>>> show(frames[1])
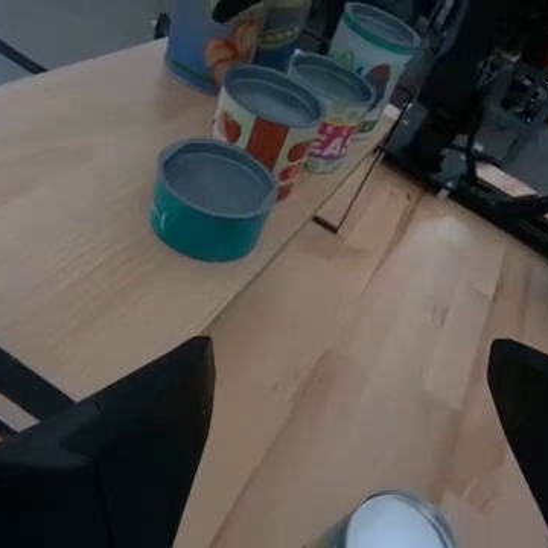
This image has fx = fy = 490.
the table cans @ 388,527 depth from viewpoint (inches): 10.3
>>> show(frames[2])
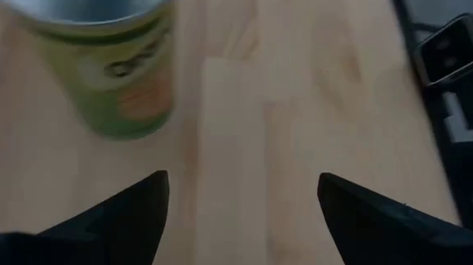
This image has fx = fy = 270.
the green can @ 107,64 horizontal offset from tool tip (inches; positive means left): 2.2
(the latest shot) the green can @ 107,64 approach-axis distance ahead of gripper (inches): 0.6
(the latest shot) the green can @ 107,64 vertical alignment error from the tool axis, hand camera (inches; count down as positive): -1.9
